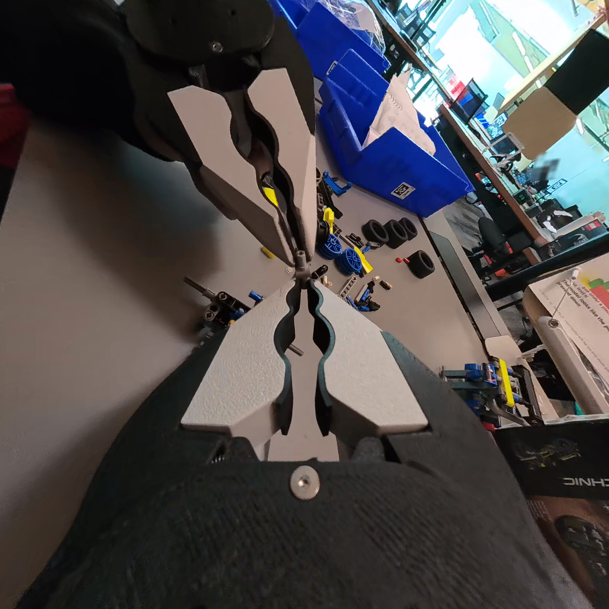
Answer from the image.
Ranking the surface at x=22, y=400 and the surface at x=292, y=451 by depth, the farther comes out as the surface at x=292, y=451.
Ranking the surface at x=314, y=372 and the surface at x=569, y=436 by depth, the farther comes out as the surface at x=569, y=436.
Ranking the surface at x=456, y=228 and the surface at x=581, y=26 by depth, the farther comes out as the surface at x=581, y=26.
